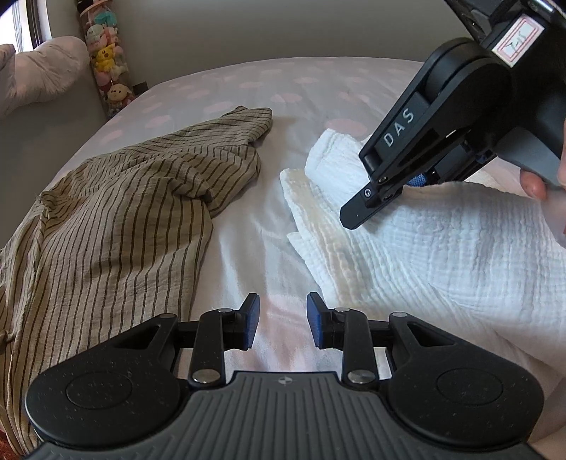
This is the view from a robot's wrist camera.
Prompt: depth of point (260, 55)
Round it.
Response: Estimated at 149 centimeters.

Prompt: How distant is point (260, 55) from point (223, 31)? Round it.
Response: Best guess: 32 centimeters.

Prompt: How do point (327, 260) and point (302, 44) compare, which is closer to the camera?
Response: Pretty sure it's point (327, 260).

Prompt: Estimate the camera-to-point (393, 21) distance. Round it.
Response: Approximately 131 centimeters.

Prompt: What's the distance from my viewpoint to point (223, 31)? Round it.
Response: Approximately 132 centimeters.

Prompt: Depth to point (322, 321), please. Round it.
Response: 10 centimeters, roughly.

